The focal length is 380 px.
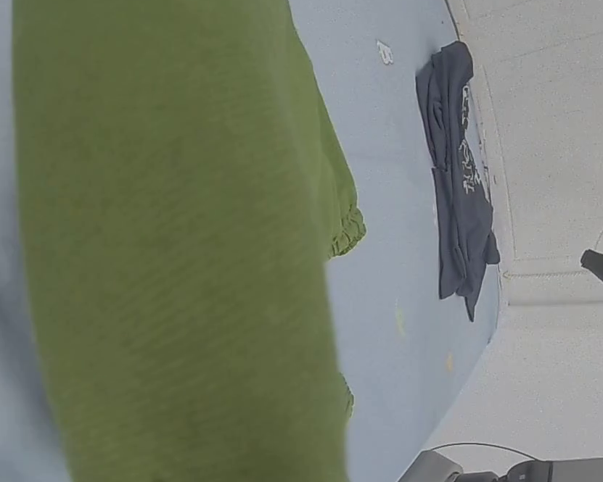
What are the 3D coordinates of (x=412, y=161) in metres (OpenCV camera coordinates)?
(0.157, -0.106, 0.523)

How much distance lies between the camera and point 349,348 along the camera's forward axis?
14.50 inches

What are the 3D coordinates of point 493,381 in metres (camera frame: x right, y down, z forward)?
(0.508, 0.371, 0.954)

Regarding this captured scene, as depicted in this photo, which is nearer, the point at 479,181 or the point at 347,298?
the point at 347,298

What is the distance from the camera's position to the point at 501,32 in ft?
2.787

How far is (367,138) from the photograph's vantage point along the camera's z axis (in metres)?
0.419

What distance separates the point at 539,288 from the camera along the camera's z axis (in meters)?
0.912

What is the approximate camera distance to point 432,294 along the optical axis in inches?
21.96

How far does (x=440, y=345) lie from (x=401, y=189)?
260 millimetres

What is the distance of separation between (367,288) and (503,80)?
792 millimetres

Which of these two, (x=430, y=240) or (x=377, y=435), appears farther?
(x=430, y=240)

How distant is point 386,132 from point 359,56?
9.9cm

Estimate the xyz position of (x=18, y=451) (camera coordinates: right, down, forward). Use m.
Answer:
(-0.126, 0.109, 0.138)

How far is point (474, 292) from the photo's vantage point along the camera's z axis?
2.396 ft

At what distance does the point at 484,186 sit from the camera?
35.18 inches

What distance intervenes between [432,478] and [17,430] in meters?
0.569

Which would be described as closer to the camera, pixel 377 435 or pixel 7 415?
pixel 7 415

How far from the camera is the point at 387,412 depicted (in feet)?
1.440

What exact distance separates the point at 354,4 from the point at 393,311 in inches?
15.11

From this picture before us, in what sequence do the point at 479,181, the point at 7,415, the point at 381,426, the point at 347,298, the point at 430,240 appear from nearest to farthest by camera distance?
the point at 7,415 < the point at 347,298 < the point at 381,426 < the point at 430,240 < the point at 479,181

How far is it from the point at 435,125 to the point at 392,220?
246 millimetres

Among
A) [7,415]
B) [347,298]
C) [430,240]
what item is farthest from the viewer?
[430,240]

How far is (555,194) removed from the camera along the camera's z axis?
2.804 ft
